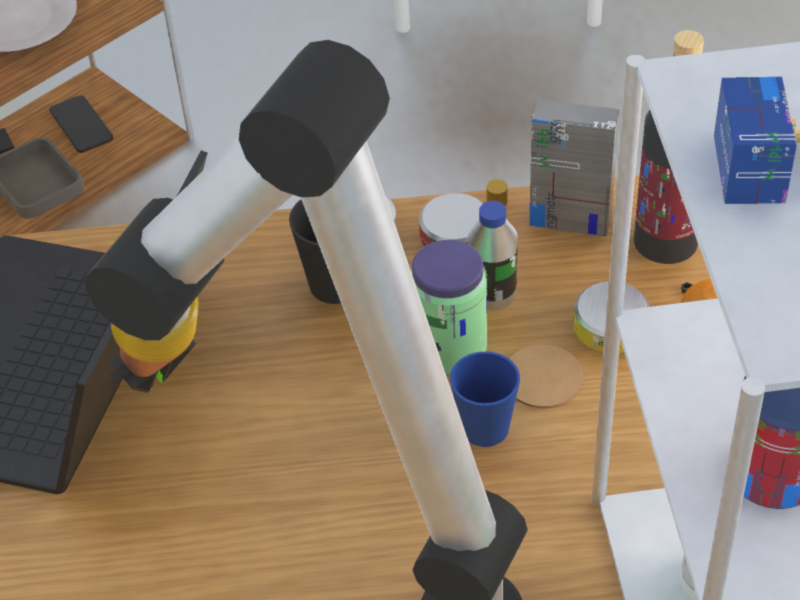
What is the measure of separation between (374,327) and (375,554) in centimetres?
44.9

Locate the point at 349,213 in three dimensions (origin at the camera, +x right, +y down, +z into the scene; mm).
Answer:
(-36, -62, 1134)

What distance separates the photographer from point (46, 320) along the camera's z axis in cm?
180.7

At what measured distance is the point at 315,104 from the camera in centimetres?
107.1

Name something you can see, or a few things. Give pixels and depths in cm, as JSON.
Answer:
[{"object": "laptop", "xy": [52, 360], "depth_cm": 176.5}, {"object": "box", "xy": [572, 166], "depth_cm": 180.6}]

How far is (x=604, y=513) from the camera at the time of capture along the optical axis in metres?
1.60

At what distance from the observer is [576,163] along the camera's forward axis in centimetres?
180.1

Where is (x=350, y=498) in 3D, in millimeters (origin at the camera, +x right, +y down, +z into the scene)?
(-52, 207, 1636)

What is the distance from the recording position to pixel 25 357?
1.77m

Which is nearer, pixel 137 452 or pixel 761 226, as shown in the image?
pixel 761 226

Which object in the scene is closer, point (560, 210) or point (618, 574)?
point (618, 574)

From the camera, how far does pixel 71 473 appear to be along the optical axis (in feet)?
5.43

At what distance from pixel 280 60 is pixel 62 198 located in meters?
0.54

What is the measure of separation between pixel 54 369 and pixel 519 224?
0.57 metres

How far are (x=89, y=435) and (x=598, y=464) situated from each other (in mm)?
540

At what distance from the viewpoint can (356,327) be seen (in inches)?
47.94

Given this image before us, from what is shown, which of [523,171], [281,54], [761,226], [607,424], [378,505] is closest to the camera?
[761,226]

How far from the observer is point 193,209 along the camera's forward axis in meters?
1.16
